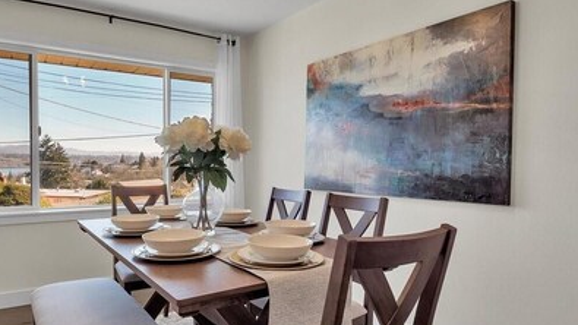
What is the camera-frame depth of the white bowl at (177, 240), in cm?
141.4
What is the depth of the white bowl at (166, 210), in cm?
226.2
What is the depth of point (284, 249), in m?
1.324
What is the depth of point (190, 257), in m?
1.444
